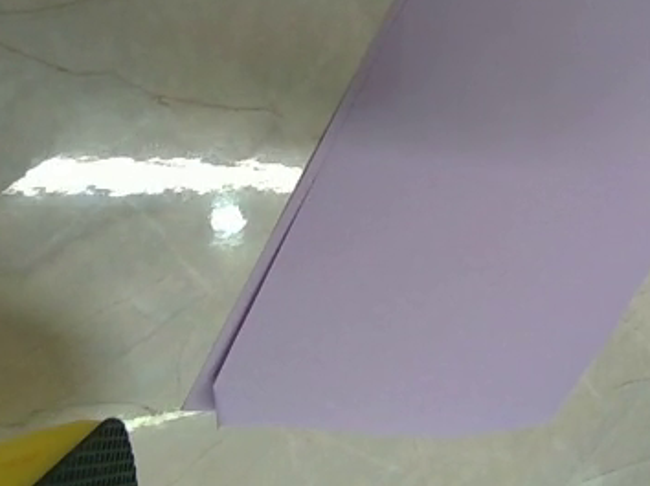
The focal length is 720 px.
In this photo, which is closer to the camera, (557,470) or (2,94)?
(2,94)

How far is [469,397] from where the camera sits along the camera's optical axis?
0.153 m

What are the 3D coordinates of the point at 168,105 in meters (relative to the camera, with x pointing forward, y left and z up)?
(0.085, 0.018, 0.016)

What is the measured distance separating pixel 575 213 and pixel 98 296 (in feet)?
0.289

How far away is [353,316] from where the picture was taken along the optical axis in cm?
12.2

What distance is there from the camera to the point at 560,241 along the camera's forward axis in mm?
139

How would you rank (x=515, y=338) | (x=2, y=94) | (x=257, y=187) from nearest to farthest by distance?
1. (x=2, y=94)
2. (x=257, y=187)
3. (x=515, y=338)

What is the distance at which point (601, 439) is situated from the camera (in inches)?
7.90

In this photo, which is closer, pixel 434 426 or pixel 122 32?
pixel 122 32

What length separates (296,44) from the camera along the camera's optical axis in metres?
0.089

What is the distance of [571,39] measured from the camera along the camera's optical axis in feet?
0.362

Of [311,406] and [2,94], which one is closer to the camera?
[2,94]

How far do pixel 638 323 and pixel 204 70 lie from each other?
13.5 centimetres

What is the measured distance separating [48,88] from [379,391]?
83 millimetres

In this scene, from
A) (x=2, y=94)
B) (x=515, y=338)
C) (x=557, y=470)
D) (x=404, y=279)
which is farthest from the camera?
(x=557, y=470)

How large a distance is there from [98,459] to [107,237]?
0.086 ft

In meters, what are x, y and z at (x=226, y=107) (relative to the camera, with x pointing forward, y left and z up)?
(0.089, 0.012, 0.017)

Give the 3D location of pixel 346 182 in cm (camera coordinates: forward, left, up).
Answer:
(10.5, -0.3, 0.9)

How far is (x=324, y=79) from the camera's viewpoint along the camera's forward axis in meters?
0.093

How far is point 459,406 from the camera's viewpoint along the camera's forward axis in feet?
0.504

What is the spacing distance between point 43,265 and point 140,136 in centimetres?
2.0

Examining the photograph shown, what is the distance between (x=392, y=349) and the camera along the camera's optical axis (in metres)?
0.131

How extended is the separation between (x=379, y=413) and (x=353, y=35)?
77 mm
